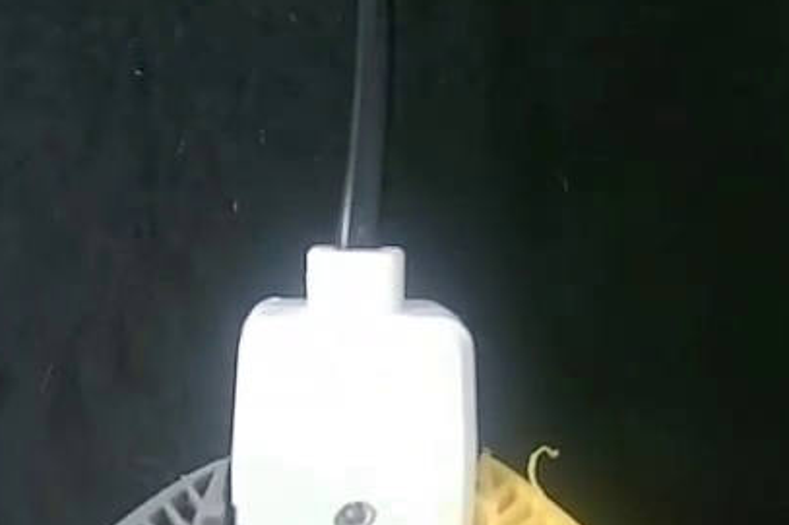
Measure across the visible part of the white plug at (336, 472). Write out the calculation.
Actual size ≈ 3.1 cm
Opposite edges: (231, 472), (473, 472)
Apparent size = 473 - 231 = 242 px
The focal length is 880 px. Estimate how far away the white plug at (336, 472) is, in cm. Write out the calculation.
Depth = focal length * actual size / apparent size = 880 * 3.1 / 242 = 11.3 cm
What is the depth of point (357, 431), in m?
0.113
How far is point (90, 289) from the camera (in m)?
0.150
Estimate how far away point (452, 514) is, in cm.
11.3
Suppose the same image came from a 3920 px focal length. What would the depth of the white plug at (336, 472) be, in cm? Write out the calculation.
Depth = focal length * actual size / apparent size = 3920 * 3.1 / 242 = 50.2 cm
